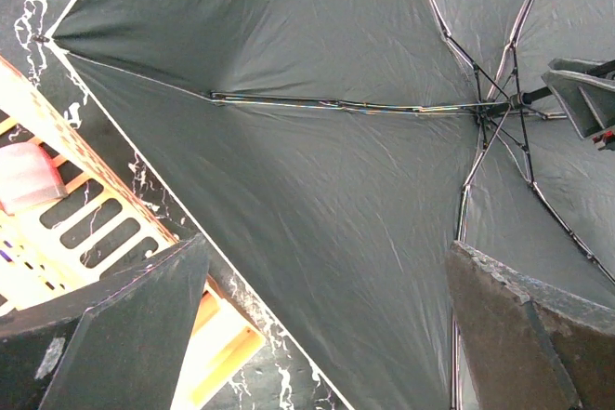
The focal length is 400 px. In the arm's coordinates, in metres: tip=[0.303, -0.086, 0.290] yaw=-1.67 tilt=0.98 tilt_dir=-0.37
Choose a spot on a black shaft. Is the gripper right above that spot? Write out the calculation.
Black shaft: pixel (600, 71)
Going straight down, the gripper lands at: (256, 226)
Offset right in the image ≈ 0.343 m
Offset up in the image ≈ 0.151 m
Image right, in the arm's axes = (cos(yaw), sin(yaw)) = (cos(-1.67), sin(-1.67)) = (-0.099, -0.995)
Image up, in the arm's axes = (-sin(yaw), cos(yaw)) = (0.995, -0.099)
Move = offset right * image right + offset up * image up = 0.343 * (-0.099, -0.995) + 0.151 * (0.995, -0.099) = (0.116, -0.356) m
Target = tip + move = (0.303, -0.086) + (0.116, -0.356) = (0.419, -0.442) m
Length of the move = sqrt(0.116^2 + (-0.356)^2) = 0.374 m
Lined up (within 0.02 m)? 0.374 >= 0.02, so no
